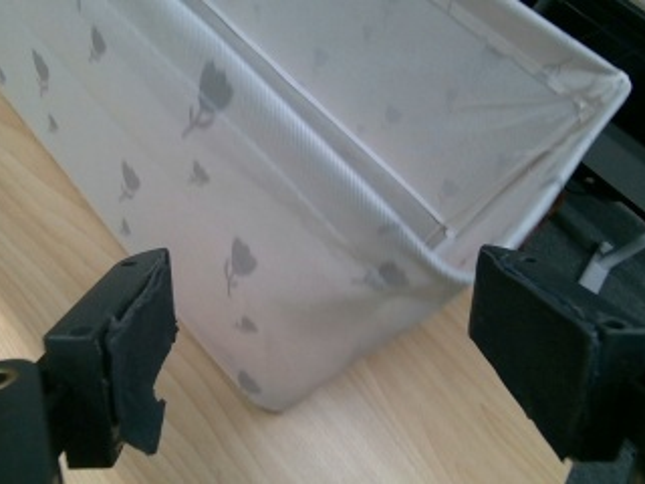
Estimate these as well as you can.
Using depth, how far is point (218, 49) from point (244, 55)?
A string stretched from point (218, 49) to point (244, 55) would measure 35.6 cm.
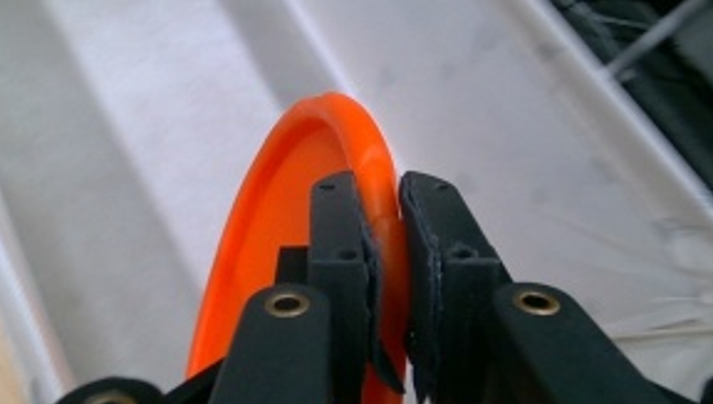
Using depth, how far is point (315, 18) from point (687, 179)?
A string stretched from point (315, 18) to point (687, 179) would measure 30.4 cm.
